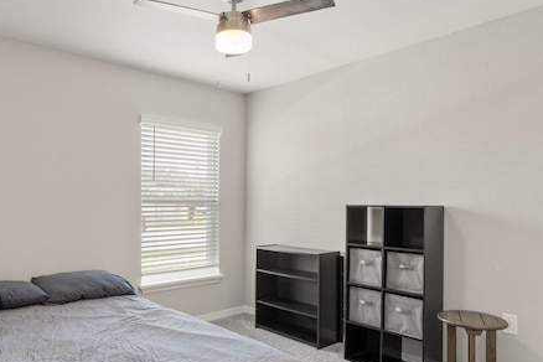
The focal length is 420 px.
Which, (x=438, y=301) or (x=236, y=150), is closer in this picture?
(x=438, y=301)

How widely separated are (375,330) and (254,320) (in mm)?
1375

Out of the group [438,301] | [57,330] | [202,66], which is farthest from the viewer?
[202,66]

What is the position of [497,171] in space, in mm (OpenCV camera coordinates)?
(1603, -62, 3190)

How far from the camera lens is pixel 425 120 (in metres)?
3.59

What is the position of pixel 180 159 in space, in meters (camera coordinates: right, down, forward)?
(-0.97, -0.23, 4.38)

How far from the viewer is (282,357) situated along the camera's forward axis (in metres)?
2.00

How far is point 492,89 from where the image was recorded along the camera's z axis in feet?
10.6

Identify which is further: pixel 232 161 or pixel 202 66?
pixel 232 161

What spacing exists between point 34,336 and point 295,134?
313 centimetres

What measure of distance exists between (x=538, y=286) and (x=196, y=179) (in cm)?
312

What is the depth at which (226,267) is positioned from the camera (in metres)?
4.76

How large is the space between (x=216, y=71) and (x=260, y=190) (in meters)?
1.45

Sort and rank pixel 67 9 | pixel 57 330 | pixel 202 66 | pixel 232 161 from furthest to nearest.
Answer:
pixel 232 161 → pixel 202 66 → pixel 67 9 → pixel 57 330

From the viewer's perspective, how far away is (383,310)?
3.38 meters

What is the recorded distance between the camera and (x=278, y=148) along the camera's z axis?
15.5ft

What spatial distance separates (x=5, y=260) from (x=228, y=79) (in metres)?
2.71

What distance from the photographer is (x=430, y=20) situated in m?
3.18

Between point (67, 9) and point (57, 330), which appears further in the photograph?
point (67, 9)

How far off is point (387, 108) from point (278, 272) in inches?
73.3

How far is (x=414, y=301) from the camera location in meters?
3.22

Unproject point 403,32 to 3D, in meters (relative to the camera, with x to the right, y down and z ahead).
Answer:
(1.00, -1.13, 3.38)

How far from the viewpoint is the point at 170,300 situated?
417 centimetres
